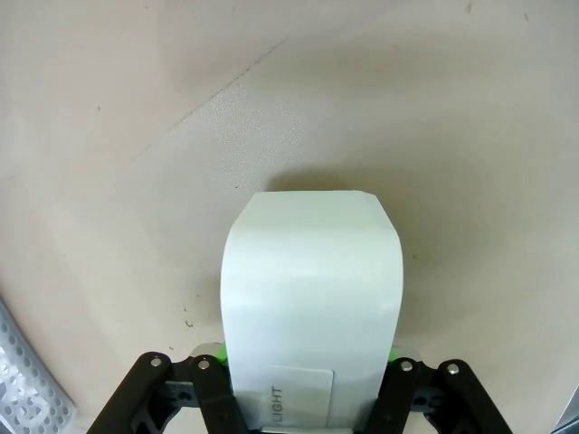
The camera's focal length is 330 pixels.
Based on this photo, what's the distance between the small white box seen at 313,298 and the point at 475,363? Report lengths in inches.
6.6 inches

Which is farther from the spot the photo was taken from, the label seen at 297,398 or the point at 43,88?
the point at 43,88

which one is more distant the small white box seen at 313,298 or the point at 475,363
the point at 475,363

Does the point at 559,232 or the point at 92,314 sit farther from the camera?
the point at 92,314

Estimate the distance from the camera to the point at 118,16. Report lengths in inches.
4.5 inches

